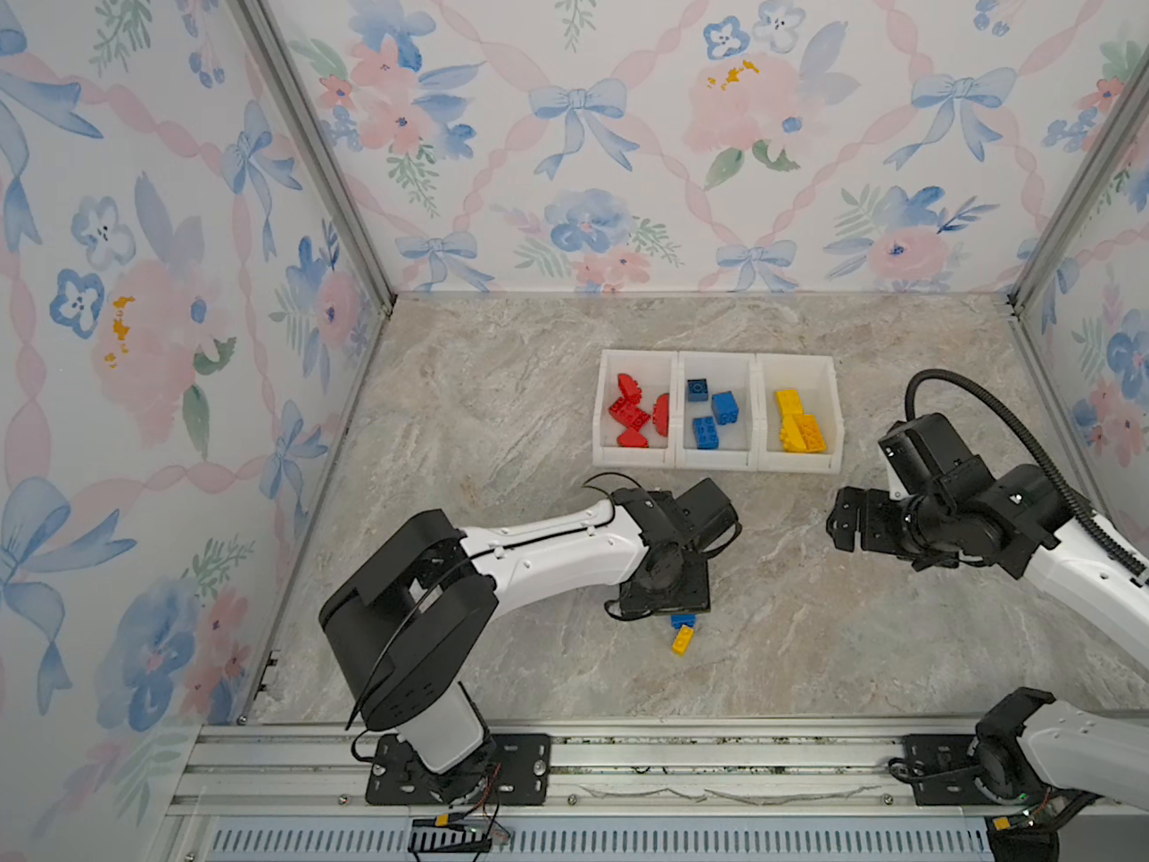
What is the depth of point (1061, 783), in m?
0.617
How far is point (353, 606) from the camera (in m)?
0.471
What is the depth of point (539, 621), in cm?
86.3
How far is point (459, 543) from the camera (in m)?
0.485
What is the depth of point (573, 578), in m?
0.549
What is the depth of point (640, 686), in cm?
81.7
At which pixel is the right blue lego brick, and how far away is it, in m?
(725, 404), 1.052 m
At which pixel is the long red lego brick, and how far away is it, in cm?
(627, 409), 105.1 cm
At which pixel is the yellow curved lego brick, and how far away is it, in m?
(814, 443), 1.011 m
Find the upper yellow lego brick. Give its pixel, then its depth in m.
(791, 404), 1.060 m
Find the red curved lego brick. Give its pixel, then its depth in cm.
(631, 395), 106.9 cm
